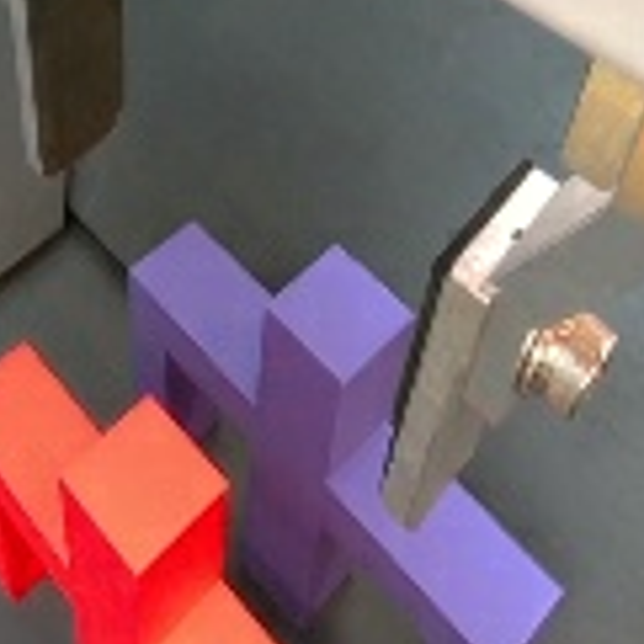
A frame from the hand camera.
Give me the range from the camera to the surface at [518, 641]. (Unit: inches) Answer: About 9.0 in from the camera.
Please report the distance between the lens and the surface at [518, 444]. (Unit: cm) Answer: 30.1 cm or so.
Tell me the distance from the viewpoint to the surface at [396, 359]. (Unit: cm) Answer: Roughly 24.7 cm from the viewpoint.
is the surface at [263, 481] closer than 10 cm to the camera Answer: No.
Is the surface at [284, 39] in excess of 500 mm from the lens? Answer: No.
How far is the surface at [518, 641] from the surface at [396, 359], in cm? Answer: Close to 6.7 cm.
